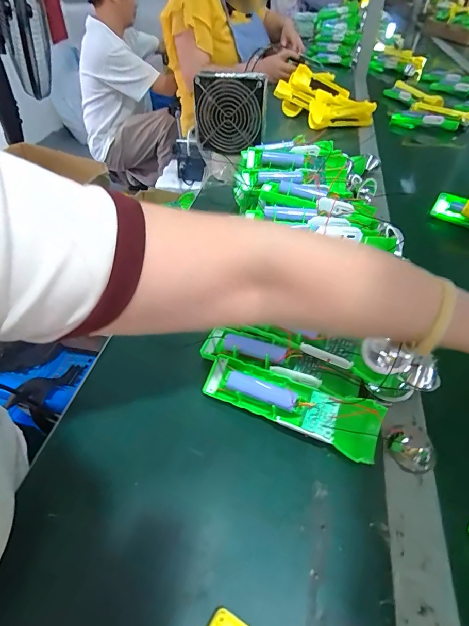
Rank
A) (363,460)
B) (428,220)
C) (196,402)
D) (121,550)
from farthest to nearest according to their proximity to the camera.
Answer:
1. (428,220)
2. (196,402)
3. (363,460)
4. (121,550)

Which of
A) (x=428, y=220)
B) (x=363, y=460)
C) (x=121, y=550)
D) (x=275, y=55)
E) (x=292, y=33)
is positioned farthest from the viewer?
(x=292, y=33)

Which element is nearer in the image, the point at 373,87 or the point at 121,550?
the point at 121,550

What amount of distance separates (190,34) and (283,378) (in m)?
1.407

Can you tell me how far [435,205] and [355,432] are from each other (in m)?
0.512

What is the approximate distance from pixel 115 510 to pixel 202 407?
114 millimetres

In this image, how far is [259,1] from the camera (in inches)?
68.52

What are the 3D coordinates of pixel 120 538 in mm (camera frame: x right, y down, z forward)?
(-88, 174, 274)

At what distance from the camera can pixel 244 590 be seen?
0.834 feet

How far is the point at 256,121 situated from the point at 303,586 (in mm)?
682

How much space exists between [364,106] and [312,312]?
94.4 centimetres

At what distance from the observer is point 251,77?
2.013 ft

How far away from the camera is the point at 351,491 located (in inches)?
11.73

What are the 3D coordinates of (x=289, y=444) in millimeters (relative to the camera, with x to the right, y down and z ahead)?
(51, 121, 328)

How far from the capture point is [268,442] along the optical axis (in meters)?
0.331

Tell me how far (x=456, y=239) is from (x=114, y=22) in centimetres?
194.7

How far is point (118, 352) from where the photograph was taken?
1.232ft

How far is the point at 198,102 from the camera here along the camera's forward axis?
2.117ft

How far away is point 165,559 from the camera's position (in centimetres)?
26.7

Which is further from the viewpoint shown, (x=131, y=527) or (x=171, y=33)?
(x=171, y=33)

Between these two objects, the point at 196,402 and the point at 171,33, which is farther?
the point at 171,33

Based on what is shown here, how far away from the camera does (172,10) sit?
124.9cm

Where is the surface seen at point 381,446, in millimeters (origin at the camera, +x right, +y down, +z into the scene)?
(131, 118, 316)
